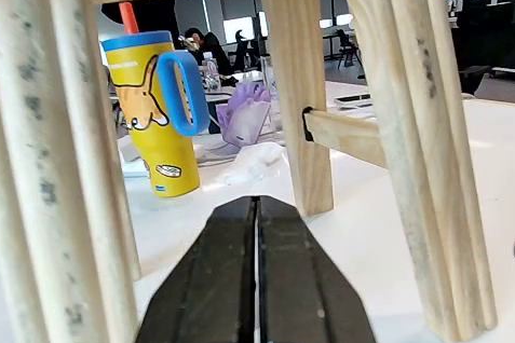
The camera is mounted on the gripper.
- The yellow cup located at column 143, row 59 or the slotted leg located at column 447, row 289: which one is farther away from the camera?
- The yellow cup.
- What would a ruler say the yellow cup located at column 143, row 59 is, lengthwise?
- 20.9 cm.
